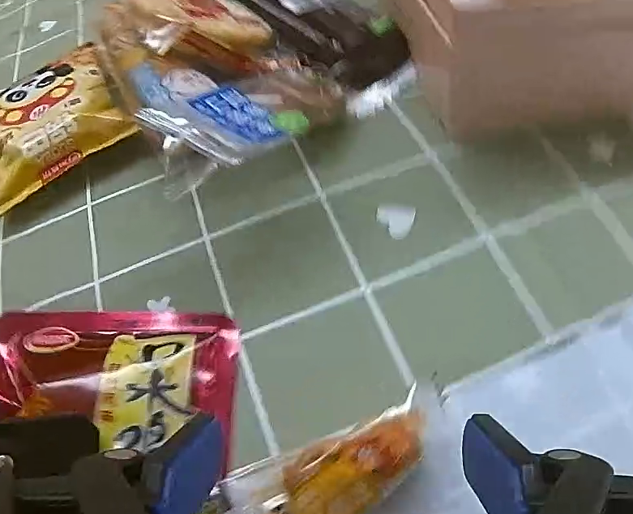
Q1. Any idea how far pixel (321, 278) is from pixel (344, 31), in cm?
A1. Straight line: 14.3 centimeters.

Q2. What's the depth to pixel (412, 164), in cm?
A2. It's 25.5 centimeters away.

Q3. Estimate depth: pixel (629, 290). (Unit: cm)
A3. 20.3 centimeters.

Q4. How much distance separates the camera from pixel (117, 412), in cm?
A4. Pixel (117, 412) sits about 19.4 centimeters away.

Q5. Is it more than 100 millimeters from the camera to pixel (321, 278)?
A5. Yes

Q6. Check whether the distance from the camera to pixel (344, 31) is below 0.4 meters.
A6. Yes

